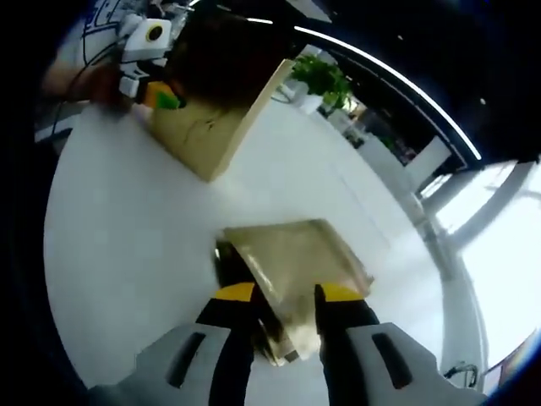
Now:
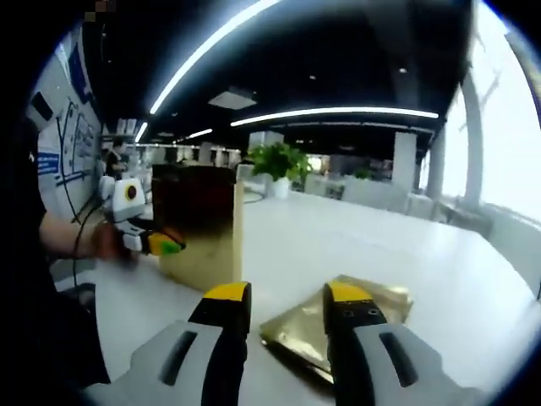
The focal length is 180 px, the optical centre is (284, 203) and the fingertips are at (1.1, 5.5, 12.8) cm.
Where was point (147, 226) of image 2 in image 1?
[154, 72]
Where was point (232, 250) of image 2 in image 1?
[233, 134]
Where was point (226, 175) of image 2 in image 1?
[281, 42]
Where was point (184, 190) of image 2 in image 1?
[218, 45]
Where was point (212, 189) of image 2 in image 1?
[253, 53]
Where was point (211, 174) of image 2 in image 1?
[262, 35]
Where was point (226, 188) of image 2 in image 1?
[270, 61]
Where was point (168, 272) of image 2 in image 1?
[154, 130]
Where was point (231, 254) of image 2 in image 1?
[229, 136]
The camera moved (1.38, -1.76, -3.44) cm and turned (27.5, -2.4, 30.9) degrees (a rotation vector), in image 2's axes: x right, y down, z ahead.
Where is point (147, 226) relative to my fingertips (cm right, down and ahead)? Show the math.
Same point in image 1: (154, 72)
Lens distortion: too large to triangulate
Depth ≈ 21.1 cm
Right of the camera ≈ -20.6 cm
Down from the camera ≈ 3.4 cm
Offset = (right, down, depth) − fingertips = (-20.6, 3.4, 21.1) − (1.1, 5.5, 12.8) = (-21.7, -2.1, 8.3) cm
Would the fingertips close on that exact spot? no
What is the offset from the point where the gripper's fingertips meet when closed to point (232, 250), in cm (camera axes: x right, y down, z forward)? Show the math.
Same point in image 1: (233, 134)
Lens distortion: small
Without the rotation = (233, 134) rotated by (-27.5, 2.4, -30.9) degrees = (238, 252)
Parallax in x = 238 − 232 = 6 px, too small to triangulate
Depth ≈ 19.5 cm
Right of the camera ≈ -5.9 cm
Down from the camera ≈ 5.4 cm
Offset = (right, down, depth) − fingertips = (-5.9, 5.4, 19.5) − (1.1, 5.5, 12.8) = (-7.0, -0.1, 6.7) cm
Would the fingertips close on that exact spot? no
